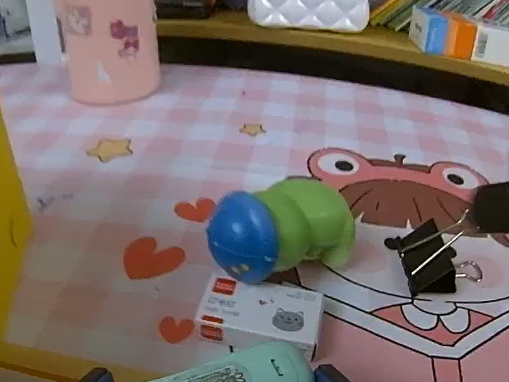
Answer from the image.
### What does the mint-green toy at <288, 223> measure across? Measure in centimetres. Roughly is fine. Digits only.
4

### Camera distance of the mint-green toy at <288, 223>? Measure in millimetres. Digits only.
201

